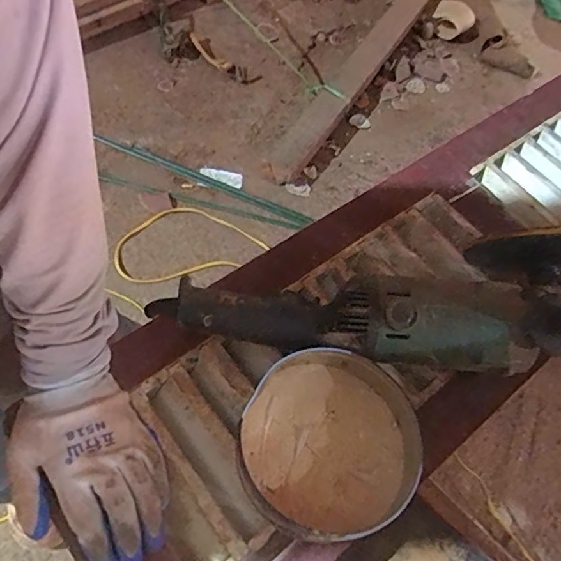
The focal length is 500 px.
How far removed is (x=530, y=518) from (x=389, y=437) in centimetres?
98.8

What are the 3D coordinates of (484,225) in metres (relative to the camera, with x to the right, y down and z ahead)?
(0.247, -0.066, 0.609)

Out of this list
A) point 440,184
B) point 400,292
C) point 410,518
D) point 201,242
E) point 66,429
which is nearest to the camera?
point 66,429

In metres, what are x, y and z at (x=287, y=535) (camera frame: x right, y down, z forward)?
(0.006, 0.213, 0.417)

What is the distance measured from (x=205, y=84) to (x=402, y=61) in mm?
764

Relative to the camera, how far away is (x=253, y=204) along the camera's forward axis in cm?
152.3

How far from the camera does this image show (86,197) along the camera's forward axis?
0.321m

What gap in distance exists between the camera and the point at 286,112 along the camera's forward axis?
1.723 m

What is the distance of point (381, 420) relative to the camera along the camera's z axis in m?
0.463

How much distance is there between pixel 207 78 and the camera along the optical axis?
5.824 feet

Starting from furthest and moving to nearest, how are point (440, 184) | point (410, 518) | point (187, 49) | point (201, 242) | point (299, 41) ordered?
point (299, 41) → point (187, 49) → point (201, 242) → point (440, 184) → point (410, 518)

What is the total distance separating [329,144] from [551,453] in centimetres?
113.8

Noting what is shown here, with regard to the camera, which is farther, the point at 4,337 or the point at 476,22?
the point at 476,22

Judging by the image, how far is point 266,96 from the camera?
5.812 ft

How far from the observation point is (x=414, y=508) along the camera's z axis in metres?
0.489

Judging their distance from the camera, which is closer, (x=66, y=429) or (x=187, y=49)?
(x=66, y=429)

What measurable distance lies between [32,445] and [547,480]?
50.57 inches

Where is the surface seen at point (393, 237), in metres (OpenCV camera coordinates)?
(0.132, -0.050, 0.583)

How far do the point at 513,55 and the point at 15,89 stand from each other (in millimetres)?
2185

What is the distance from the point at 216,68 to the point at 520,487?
160.3 cm

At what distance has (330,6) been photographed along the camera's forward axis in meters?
2.094

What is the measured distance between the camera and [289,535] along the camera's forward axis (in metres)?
0.417

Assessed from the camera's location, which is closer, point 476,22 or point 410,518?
point 410,518
